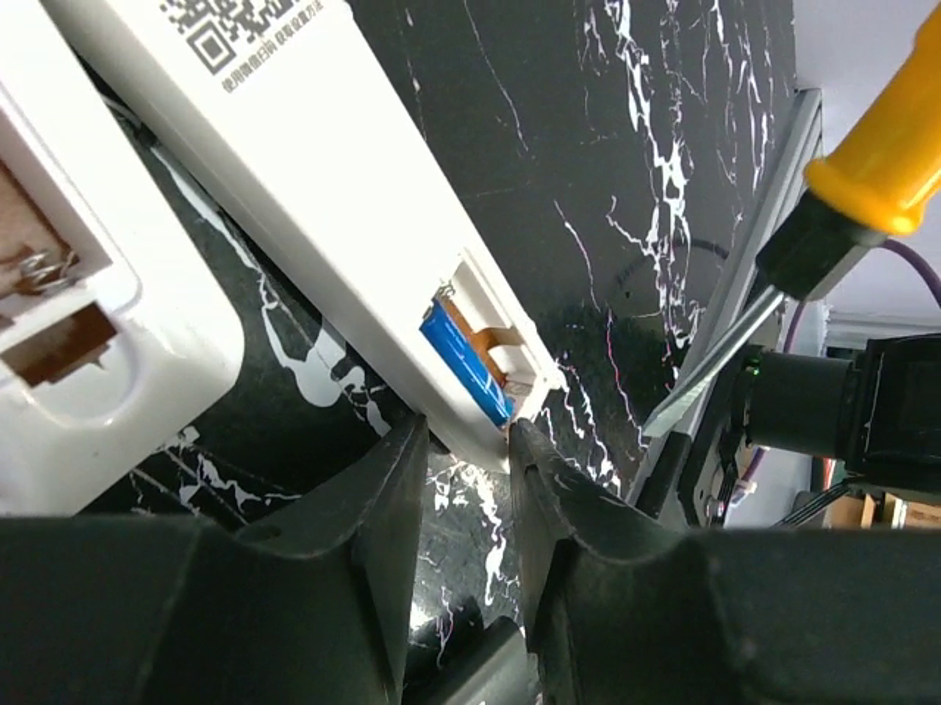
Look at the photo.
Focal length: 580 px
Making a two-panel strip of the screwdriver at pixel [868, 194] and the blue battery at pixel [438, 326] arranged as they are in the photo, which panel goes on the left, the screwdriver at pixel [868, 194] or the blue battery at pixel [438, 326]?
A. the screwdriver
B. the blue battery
B
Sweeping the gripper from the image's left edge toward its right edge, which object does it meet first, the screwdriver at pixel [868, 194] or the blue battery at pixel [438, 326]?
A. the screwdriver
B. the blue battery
B
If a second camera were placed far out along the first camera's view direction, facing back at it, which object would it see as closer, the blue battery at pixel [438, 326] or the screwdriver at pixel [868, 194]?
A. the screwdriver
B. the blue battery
B
